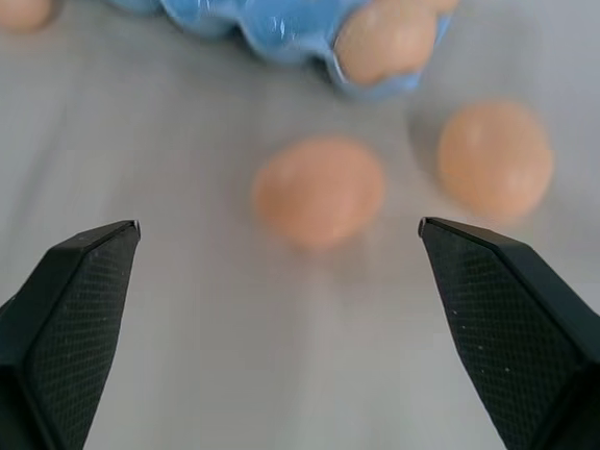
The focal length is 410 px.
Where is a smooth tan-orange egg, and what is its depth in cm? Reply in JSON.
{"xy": [385, 41], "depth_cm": 18.1}
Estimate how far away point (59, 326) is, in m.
0.063
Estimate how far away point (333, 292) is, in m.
0.154
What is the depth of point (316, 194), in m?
0.157
